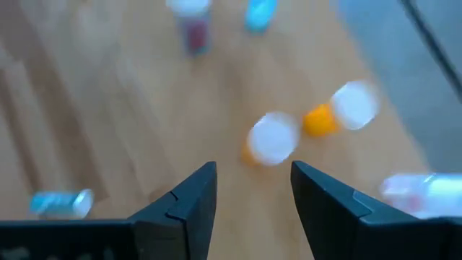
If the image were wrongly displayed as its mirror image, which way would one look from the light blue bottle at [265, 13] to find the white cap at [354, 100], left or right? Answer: left
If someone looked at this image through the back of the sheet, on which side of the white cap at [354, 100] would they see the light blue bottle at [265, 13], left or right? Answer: right
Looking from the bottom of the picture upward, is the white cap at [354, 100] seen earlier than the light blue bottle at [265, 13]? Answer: yes
